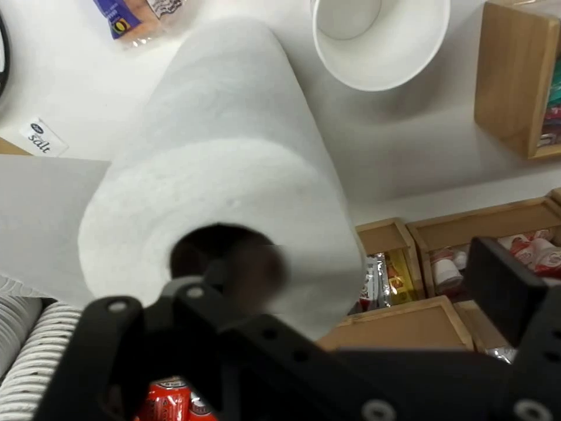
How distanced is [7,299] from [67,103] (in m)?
0.219

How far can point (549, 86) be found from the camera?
32.6cm

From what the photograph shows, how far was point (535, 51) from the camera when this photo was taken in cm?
32.1

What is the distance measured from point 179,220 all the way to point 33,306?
422 mm

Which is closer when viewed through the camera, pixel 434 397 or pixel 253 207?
pixel 434 397

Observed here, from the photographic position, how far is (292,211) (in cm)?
14.3

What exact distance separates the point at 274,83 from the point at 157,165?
8.5cm

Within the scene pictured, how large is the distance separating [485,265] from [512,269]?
0.015 metres

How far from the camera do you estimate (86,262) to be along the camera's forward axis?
150 millimetres

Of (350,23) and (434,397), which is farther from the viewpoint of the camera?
(350,23)

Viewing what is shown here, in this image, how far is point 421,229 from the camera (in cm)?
48.9

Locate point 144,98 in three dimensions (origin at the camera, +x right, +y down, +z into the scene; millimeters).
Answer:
(-127, -104, 396)

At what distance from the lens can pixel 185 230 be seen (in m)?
0.143

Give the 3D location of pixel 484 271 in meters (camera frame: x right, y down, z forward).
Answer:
(0.071, 0.021, 0.150)

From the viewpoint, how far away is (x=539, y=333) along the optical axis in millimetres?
94

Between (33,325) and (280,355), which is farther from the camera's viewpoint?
(33,325)

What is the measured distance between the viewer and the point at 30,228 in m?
0.191

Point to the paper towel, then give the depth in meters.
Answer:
(236, 166), 0.134 meters
